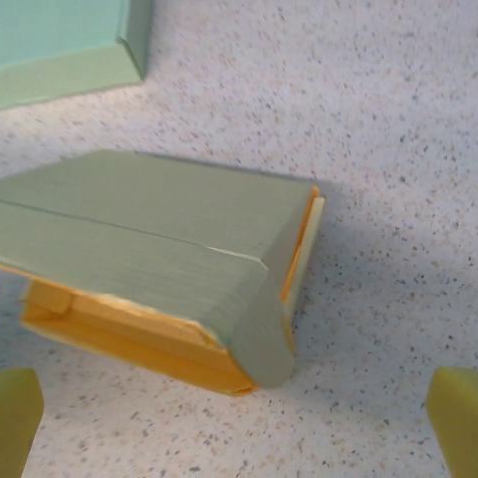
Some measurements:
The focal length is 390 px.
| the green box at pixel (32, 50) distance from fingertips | 328 mm |
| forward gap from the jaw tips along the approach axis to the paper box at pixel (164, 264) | 37 mm |
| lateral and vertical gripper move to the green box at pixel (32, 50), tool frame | left: 159 mm, up: 74 mm |
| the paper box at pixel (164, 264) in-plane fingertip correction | left: 21 mm, up: 13 mm |
